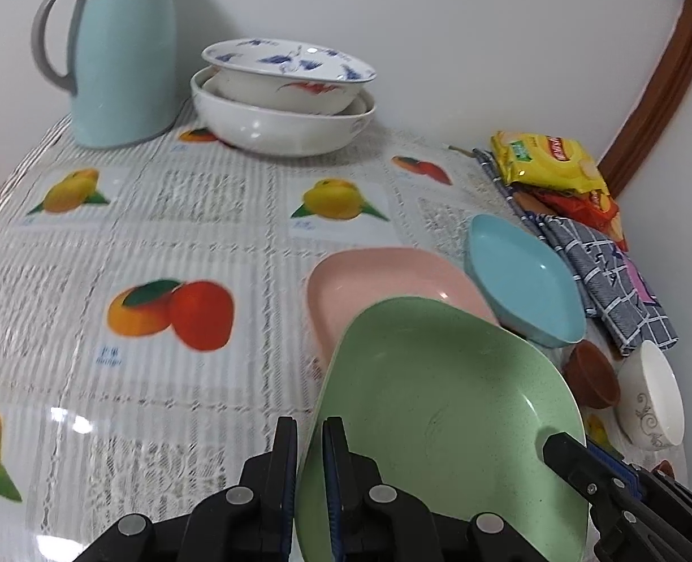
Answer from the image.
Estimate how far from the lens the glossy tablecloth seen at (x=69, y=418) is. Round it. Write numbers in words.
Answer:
Thirteen centimetres
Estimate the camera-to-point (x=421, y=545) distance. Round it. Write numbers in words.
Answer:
Five centimetres
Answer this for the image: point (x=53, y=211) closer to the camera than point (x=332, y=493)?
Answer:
Nope
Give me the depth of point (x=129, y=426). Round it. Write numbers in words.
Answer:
Fifteen centimetres
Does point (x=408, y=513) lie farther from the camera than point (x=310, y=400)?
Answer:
Nope
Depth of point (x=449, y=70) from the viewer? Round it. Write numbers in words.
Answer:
Forty-four centimetres
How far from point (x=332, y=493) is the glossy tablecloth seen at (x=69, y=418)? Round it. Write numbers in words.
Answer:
Sixteen centimetres
